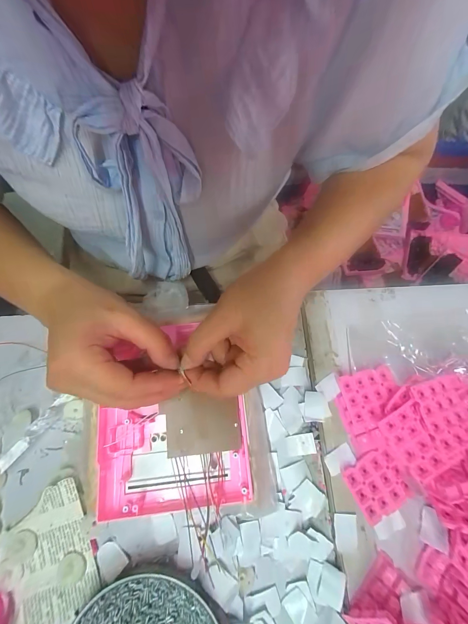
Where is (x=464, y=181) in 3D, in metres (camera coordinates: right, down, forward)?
(0.844, -0.478, 0.954)

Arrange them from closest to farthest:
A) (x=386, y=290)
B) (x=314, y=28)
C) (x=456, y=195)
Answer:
(x=314, y=28) → (x=386, y=290) → (x=456, y=195)

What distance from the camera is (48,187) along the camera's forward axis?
220mm

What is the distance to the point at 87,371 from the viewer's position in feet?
0.548

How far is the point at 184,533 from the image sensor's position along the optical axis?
9.72 inches

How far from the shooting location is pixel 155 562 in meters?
0.241

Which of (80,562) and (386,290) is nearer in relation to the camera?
(80,562)

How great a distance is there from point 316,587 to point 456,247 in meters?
0.777

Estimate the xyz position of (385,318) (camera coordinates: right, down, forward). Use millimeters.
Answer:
(177, 7, 304)

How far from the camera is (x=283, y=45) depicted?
0.492 ft

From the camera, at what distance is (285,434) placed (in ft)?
0.904

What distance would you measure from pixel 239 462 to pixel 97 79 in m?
0.301

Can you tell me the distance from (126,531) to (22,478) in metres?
0.118

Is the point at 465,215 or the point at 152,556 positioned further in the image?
the point at 465,215

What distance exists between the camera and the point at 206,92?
16.8 centimetres

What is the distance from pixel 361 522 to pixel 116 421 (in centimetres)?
25.1

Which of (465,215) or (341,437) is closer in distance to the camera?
(341,437)

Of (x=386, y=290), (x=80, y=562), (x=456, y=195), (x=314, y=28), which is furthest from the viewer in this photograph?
(x=456, y=195)

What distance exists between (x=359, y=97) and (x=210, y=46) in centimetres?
11.8

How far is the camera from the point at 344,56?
0.170m

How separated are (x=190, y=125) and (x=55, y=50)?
80 mm

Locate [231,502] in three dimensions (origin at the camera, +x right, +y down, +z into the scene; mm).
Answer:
(-2, 172, 234)

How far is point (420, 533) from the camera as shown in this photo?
0.794 feet
